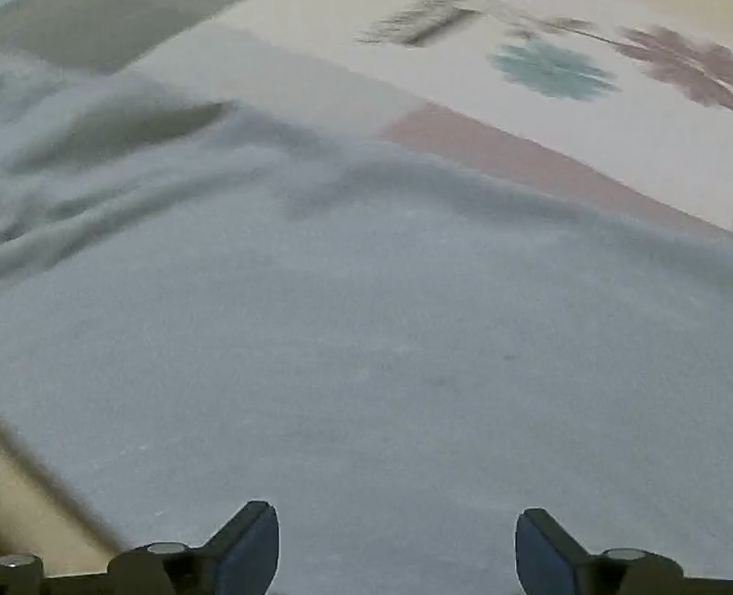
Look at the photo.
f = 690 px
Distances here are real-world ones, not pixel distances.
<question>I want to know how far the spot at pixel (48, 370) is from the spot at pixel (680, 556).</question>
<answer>About 22.3 cm.</answer>
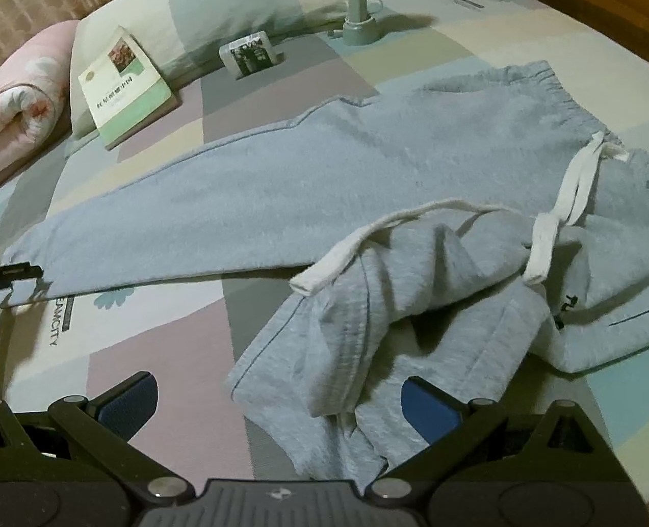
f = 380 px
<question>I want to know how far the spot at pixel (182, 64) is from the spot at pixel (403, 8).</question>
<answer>About 44.5 cm.</answer>
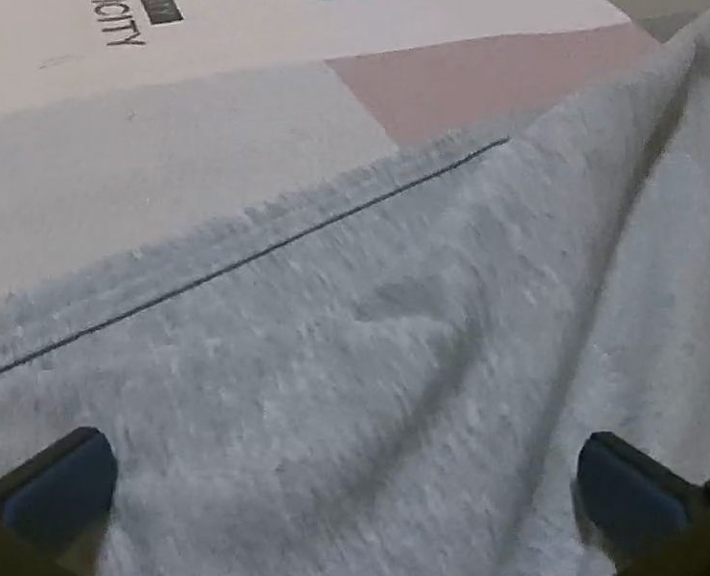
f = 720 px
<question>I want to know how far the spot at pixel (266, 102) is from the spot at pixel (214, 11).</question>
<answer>About 7.1 cm.</answer>
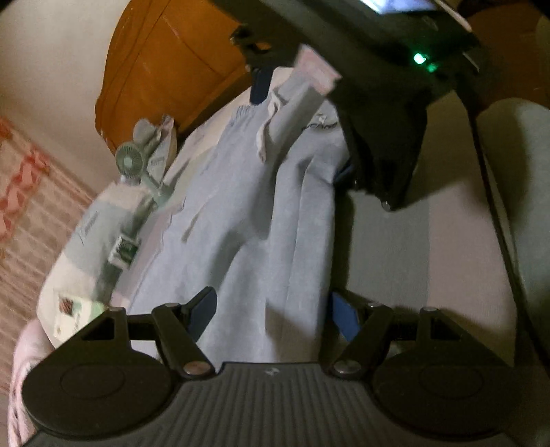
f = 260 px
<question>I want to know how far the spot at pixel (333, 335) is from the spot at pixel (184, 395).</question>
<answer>About 10.3 cm.</answer>
